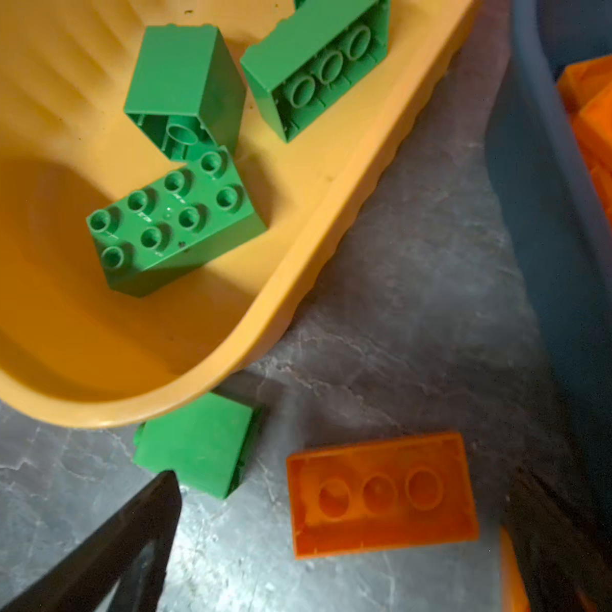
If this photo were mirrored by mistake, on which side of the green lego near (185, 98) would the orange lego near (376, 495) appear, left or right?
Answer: left
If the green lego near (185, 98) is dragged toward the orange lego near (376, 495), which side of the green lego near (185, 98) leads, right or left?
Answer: right
